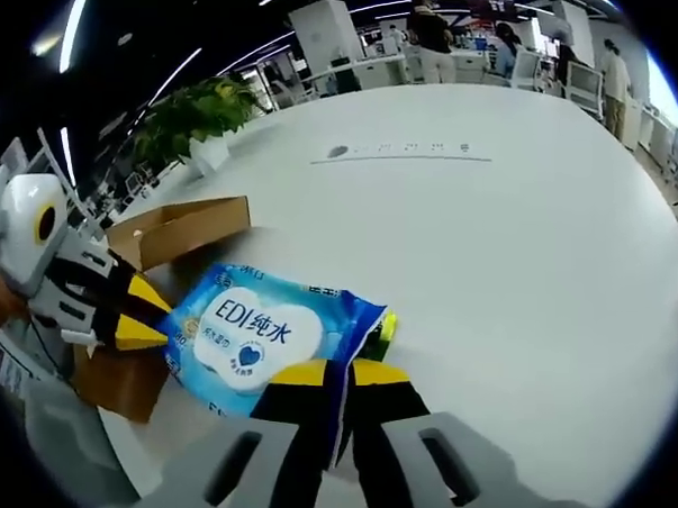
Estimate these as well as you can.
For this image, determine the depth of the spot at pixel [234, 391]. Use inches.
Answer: Approx. 5 in.
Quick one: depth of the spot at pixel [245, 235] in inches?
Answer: Approx. 12 in.
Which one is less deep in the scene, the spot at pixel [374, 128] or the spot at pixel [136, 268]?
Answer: The spot at pixel [136, 268].
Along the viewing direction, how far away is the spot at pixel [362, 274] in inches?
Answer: Approx. 8 in.
